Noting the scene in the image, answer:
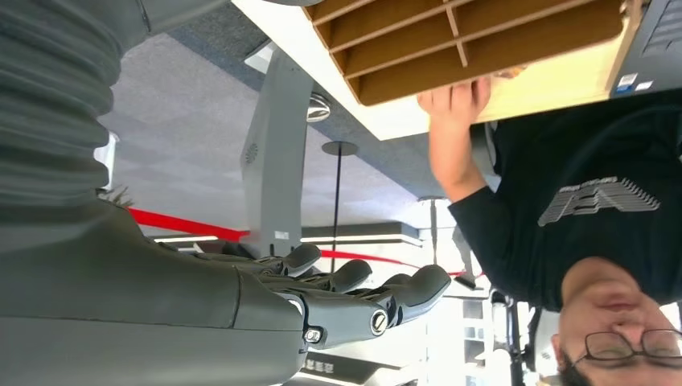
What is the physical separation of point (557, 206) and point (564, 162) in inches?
3.62

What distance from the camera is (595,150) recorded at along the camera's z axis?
68.2cm

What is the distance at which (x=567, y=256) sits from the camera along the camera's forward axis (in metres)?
0.657

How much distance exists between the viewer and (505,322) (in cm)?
185.6

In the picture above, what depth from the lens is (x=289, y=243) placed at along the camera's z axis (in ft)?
4.765

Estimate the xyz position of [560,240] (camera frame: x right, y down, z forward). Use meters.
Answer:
(0.432, 0.084, 0.672)

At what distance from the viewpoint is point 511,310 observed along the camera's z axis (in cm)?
187.6

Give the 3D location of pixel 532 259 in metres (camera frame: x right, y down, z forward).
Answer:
(0.393, 0.127, 0.703)

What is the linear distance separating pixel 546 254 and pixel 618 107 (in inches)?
12.56

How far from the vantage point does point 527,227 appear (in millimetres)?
717

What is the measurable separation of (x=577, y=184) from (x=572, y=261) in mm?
155

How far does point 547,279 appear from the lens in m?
0.681

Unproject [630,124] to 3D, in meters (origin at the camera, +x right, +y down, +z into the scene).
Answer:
(0.559, -0.141, 0.660)

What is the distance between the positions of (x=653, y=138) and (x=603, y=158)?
85 mm

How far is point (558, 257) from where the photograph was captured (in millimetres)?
669

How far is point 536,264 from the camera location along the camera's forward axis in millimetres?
696

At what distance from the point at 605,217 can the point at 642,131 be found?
185 mm
